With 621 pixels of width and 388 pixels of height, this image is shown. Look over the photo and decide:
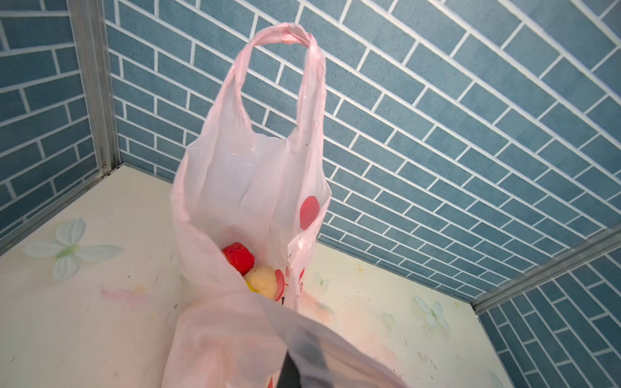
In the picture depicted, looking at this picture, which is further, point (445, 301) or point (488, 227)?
point (445, 301)

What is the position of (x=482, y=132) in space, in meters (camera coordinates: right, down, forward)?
(0.363, -0.150, 0.438)

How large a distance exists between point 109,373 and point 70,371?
0.137 feet

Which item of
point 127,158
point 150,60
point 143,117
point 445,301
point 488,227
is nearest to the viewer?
point 150,60

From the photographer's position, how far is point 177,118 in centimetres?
47.0

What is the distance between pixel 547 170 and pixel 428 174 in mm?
246

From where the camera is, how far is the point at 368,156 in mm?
486

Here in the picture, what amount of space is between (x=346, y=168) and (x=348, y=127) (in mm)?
90

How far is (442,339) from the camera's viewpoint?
59.5cm

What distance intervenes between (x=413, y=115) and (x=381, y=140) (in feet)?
0.231

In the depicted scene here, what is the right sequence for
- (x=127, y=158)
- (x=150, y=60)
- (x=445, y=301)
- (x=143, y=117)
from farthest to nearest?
(x=445, y=301) → (x=127, y=158) → (x=143, y=117) → (x=150, y=60)

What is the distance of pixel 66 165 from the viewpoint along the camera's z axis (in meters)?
0.446

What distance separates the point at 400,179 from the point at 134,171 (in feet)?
2.076

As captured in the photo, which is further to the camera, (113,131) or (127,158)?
(127,158)

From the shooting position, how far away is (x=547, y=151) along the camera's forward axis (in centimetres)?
45.2

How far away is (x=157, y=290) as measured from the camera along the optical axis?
0.379 m

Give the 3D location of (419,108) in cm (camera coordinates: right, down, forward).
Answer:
(22.7, -18.7, 42.0)

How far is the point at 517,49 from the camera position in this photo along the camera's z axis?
13.98 inches

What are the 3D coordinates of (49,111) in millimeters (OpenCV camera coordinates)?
(-440, -166, 381)

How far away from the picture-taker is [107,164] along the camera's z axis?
0.509 metres

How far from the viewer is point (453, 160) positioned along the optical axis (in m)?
0.476

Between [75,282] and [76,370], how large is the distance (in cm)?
12.4

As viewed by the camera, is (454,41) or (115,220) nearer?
(454,41)
